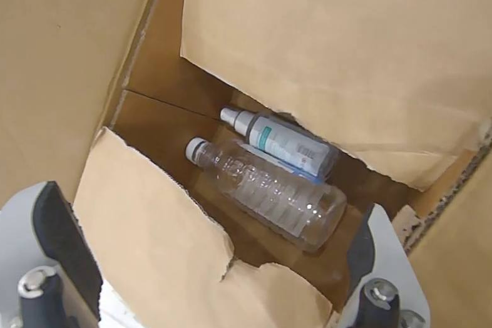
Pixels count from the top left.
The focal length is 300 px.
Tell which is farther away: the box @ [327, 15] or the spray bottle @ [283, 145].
the spray bottle
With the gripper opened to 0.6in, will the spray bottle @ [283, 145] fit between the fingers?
no
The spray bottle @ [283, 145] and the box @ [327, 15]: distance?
about 13.5cm
